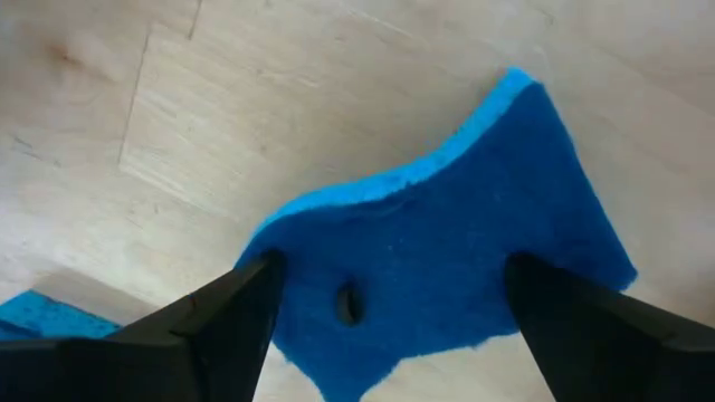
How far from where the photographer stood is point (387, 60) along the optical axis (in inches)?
3.63

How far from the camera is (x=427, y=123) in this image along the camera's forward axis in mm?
97

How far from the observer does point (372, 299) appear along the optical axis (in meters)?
0.11

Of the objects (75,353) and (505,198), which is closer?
(75,353)

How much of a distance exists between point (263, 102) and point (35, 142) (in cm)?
7.4

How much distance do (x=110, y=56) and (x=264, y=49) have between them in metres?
0.04

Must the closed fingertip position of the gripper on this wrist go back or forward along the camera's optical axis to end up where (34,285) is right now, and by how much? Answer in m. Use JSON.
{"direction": "forward", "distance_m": 0.024}

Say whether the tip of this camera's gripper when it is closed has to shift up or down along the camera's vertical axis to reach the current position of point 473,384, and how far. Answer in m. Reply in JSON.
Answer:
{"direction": "down", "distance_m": 0.048}

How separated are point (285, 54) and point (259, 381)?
12.1 centimetres

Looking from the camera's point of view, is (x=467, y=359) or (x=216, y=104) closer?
(x=216, y=104)

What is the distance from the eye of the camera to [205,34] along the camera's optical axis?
0.09 m

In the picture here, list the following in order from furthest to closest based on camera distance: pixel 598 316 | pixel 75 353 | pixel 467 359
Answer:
pixel 467 359 > pixel 598 316 > pixel 75 353

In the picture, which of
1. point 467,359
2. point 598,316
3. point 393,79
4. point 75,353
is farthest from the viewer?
point 467,359

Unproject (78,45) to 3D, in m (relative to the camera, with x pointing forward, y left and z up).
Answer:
(0.096, 0.076, 0.043)

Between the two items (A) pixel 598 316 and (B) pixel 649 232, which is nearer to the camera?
(A) pixel 598 316

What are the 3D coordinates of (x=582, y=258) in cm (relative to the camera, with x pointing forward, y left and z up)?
(10.2, -6.3, -1.5)

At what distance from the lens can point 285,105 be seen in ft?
0.33

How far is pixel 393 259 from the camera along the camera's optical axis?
0.11 metres

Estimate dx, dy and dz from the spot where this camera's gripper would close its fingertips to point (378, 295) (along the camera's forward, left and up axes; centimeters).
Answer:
(0.3, 0.5, -1.0)

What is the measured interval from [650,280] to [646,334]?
6.3 cm

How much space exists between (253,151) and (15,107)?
0.07 metres

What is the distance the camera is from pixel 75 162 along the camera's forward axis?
0.364 feet

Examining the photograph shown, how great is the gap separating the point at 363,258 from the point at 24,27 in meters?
0.11

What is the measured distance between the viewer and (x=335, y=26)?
9.0 centimetres

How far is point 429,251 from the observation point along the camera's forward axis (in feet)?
0.34

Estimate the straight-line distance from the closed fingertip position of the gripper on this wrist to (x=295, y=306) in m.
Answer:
0.04

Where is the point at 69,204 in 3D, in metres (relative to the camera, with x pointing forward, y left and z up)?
(0.118, 0.095, 0.000)
